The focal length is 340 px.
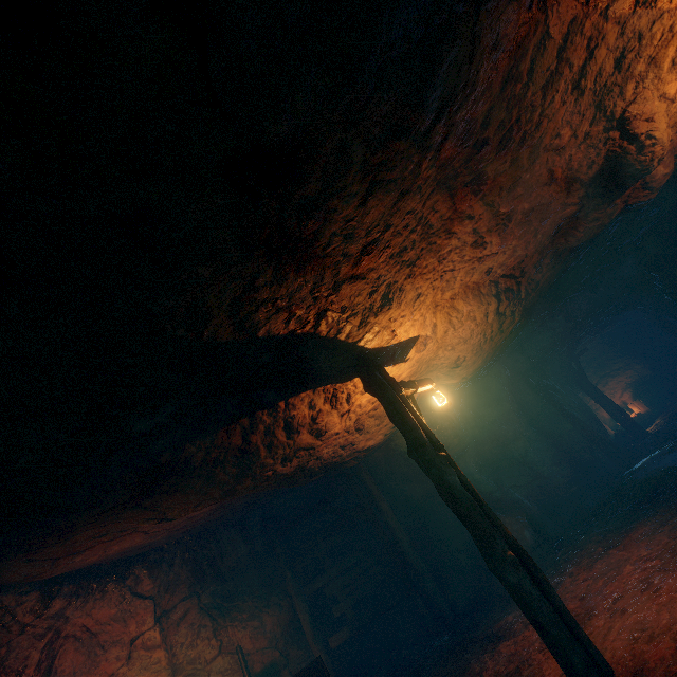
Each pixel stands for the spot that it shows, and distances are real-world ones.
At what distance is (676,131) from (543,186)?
2817mm

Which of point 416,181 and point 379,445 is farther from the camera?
point 379,445

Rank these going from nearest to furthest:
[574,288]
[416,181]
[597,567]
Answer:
1. [416,181]
2. [597,567]
3. [574,288]

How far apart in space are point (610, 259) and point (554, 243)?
5.58m

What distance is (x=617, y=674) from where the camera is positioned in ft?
12.2

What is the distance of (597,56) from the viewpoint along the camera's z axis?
14.2ft

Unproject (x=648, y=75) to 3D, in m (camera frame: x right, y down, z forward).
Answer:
(4.36, -3.69, 4.76)

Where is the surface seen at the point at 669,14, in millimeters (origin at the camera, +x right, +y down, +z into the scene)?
(4128, -4048, 4227)

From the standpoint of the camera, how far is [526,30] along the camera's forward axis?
144 inches

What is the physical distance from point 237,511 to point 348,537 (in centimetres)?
416

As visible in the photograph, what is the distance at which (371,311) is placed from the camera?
16.6ft

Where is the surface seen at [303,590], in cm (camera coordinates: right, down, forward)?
(-103, 735, 987)

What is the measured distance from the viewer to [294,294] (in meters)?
3.83

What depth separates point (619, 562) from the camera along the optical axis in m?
5.87

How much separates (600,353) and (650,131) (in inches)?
697

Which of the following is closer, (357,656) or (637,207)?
(637,207)

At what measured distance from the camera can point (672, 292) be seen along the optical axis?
11141 mm

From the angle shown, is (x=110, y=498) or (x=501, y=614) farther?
(x=501, y=614)

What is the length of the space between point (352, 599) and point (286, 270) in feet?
32.6

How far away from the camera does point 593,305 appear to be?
12148mm

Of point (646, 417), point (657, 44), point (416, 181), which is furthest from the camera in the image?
point (646, 417)

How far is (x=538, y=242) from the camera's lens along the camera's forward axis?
22.5ft

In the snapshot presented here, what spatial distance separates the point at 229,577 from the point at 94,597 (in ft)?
13.1
